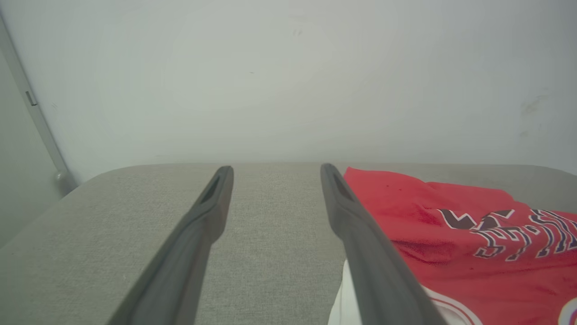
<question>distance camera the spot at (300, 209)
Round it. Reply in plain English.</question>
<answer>The spot at (300, 209) appears at a camera distance of 31 centimetres.</answer>
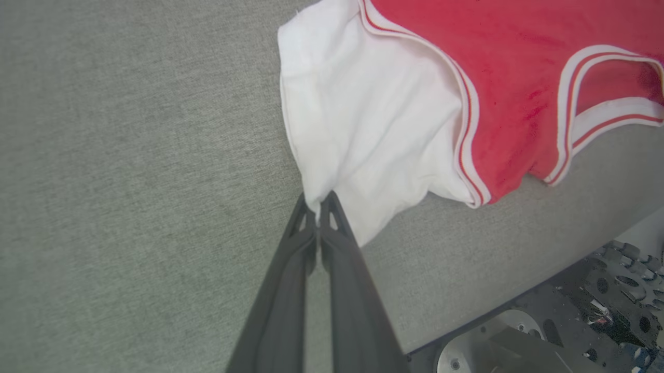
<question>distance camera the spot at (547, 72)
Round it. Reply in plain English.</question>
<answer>The spot at (547, 72) appears at a camera distance of 17 centimetres.</answer>
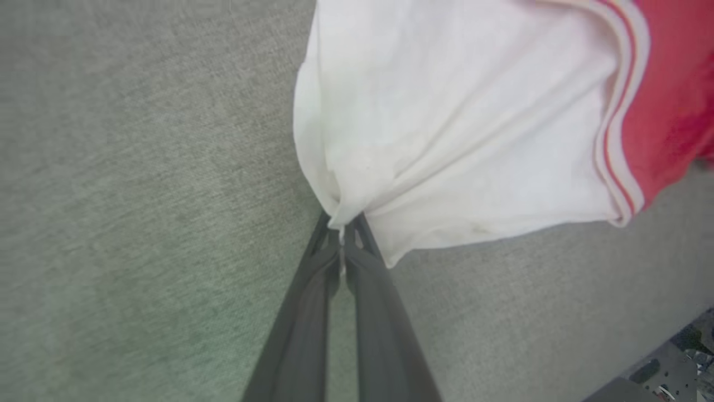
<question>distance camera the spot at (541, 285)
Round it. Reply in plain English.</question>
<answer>The spot at (541, 285) appears at a camera distance of 11 centimetres.</answer>
